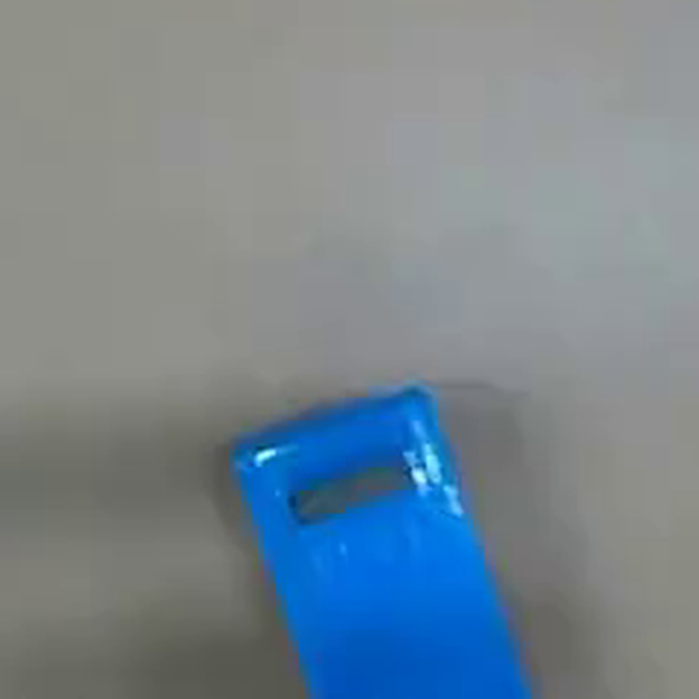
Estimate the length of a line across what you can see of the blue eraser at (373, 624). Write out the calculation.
Actual size ≈ 5.1 cm
Edge pixels: (300, 649), (493, 585)
Apparent size = √((493 - 300)² + (649 - 585)²) = 203 px
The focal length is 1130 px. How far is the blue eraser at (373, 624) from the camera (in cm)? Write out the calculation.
Depth = focal length × actual size / apparent size = 1130 × 5.1 / 203 = 28.4 cm
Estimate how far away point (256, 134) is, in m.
0.320
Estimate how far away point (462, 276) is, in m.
0.324
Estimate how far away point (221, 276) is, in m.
0.319
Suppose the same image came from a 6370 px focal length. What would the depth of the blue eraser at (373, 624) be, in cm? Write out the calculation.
Depth = focal length × actual size / apparent size = 6370 × 5.1 / 203 = 160.0 cm
